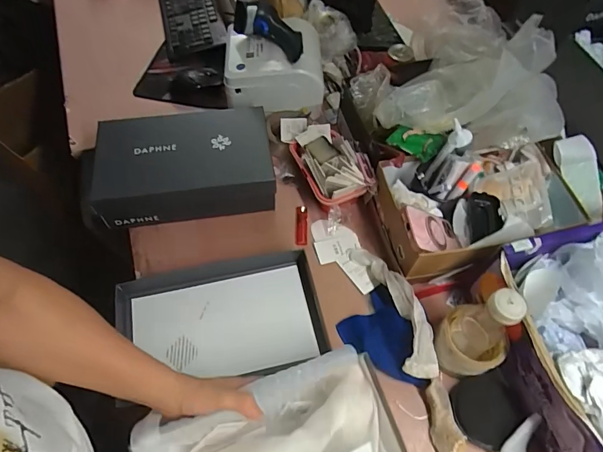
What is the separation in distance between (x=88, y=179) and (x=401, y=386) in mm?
1056

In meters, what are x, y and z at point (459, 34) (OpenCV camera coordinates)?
(0.293, -0.353, 0.754)

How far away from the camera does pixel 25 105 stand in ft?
4.005

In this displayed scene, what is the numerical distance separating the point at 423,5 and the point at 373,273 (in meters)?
0.874

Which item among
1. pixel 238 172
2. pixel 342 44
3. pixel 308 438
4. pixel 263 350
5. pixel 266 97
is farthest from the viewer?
pixel 342 44

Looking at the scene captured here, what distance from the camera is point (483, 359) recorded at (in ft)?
1.839

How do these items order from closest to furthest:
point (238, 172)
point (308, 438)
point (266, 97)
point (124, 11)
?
point (308, 438) → point (238, 172) → point (266, 97) → point (124, 11)

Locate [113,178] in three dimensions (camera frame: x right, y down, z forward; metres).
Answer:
(-0.303, -0.077, 0.658)

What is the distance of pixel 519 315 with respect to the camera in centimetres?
47.0

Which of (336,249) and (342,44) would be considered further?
(342,44)

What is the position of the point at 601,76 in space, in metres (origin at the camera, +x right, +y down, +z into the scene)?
(0.490, -0.244, 0.666)

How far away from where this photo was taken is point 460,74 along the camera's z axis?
0.721m

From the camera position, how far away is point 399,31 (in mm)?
981

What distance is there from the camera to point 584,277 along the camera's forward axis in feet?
1.891

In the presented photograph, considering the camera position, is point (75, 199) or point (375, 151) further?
point (75, 199)

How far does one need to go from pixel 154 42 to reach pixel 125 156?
22.33 inches

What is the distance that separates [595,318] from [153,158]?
686 millimetres

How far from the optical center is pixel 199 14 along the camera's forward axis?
36.92 inches

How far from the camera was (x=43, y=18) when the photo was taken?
1364mm

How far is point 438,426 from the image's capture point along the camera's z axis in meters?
0.554

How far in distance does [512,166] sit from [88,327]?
28.28 inches

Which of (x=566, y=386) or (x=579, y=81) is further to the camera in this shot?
(x=579, y=81)

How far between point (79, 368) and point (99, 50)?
105.1cm
